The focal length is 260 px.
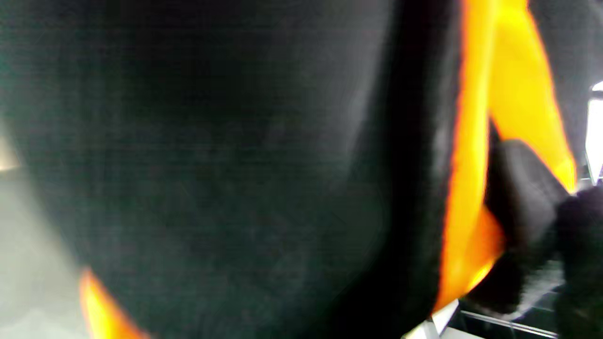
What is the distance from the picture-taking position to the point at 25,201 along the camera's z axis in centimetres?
39.6

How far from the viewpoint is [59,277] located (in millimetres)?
389

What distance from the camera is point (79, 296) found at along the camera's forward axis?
0.395 metres

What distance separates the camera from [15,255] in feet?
1.204

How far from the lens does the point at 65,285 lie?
38.9cm

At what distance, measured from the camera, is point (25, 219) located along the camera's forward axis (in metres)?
0.389

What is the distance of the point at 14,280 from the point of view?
1.171 ft
